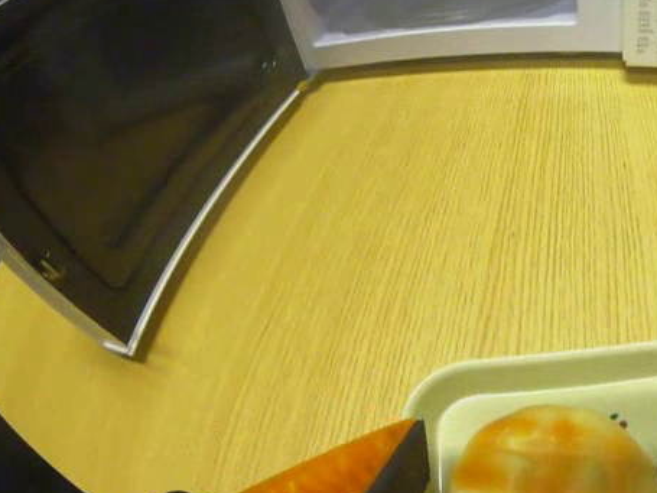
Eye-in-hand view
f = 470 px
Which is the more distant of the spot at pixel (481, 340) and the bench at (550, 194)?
The bench at (550, 194).

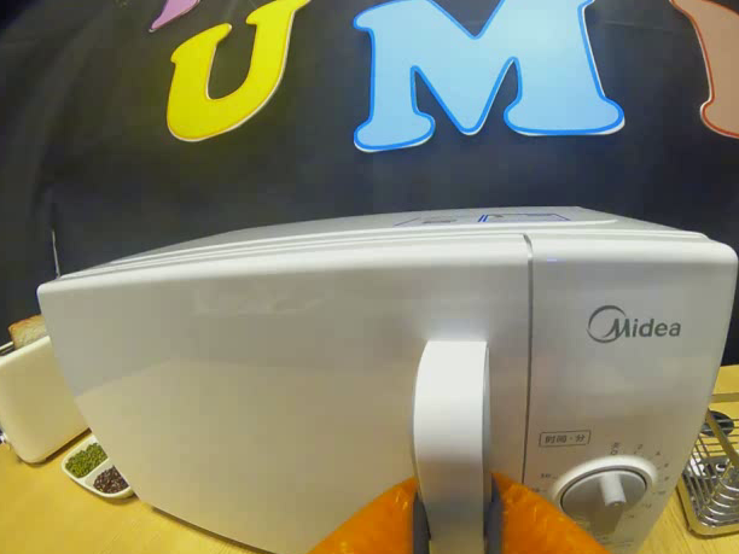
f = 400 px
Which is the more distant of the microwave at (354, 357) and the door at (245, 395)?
The door.

